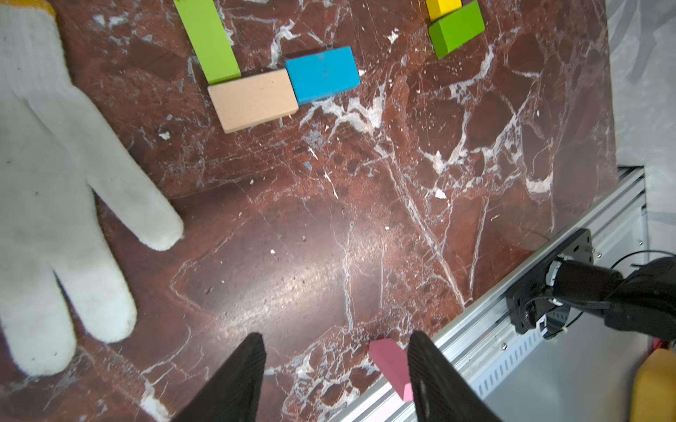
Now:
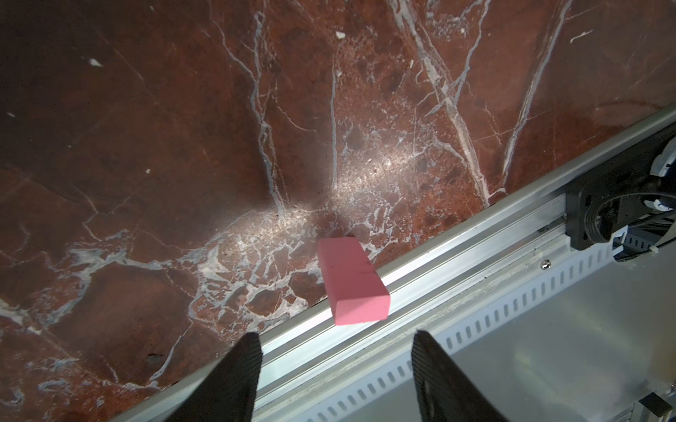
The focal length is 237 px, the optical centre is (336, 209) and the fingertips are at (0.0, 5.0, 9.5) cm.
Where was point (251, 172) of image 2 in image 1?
[337, 302]
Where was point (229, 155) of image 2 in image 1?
[327, 293]
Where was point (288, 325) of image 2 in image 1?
[346, 411]
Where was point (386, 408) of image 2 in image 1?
out of view
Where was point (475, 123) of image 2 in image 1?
[452, 263]
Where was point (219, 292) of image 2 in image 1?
[305, 388]
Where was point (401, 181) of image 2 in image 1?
[416, 299]
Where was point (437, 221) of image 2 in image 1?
[437, 322]
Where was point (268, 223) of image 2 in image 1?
[342, 333]
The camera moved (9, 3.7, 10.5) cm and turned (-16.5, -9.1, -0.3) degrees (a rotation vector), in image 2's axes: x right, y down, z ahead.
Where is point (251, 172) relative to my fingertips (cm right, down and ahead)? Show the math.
Match in image 1: (337, 302)
Lens distortion: small
With the camera's turn undone = (337, 302) rotated by (16.5, 9.1, 0.3) degrees = (374, 230)
Shift in x = 374 − 251 = 123 px
Pixels from centre = 374 − 336 = 38 px
Depth = (focal length × move right − pixels from centre × move ahead) ÷ shift = (237 × 9 − 38 × 10.5) ÷ 123 = (2133 − 399) ÷ 123 = 1734 ÷ 123 = 14.1 cm
Right of the camera = (x − centre x) × depth ÷ focal length = (251 − 336) × 14.1 ÷ 237 = -5.1 cm
Down from the camera = (y − centre y) × depth ÷ focal length = (172 − 209) × 14.1 ÷ 237 = -2.2 cm
Offset = (right, down, depth) − fingertips = (-5.1, -2.2, 14.1) − (0.0, 5.0, 9.5) = (-5.1, -7.2, 4.6) cm
Between the fingers? no
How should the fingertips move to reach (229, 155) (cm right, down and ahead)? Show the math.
Match in image 1: (327, 293)
Lens distortion: small
With the camera's turn undone = (327, 293) rotated by (16.5, 9.1, 0.3) degrees = (364, 222)
Shift in x = 364 − 229 = 135 px
Pixels from centre = 364 − 336 = 28 px
Depth = (focal length × move right − pixels from centre × move ahead) ÷ shift = (237 × 9 − 28 × 10.5) ÷ 135 = (2133 − 294) ÷ 135 = 1839 ÷ 135 = 13.6 cm
Right of the camera ≈ -6.1 cm
Down from the camera ≈ -2.9 cm
Offset = (right, down, depth) − fingertips = (-6.1, -2.9, 13.6) − (0.0, 5.0, 9.5) = (-6.1, -7.9, 4.1) cm
Between the fingers? no
